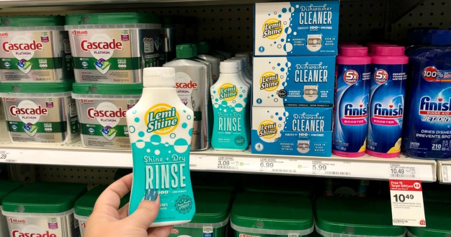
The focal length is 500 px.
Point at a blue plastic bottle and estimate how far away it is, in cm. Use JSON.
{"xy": [352, 101], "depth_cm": 93.1}
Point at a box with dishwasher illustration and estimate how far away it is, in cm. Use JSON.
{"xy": [291, 131], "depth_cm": 95.6}
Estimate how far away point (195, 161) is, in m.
0.983
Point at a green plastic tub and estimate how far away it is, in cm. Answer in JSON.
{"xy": [278, 184], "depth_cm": 117.3}
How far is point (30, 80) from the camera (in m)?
1.068
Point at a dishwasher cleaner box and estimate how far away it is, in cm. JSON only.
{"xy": [294, 81], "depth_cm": 93.5}
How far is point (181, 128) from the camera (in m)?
0.843
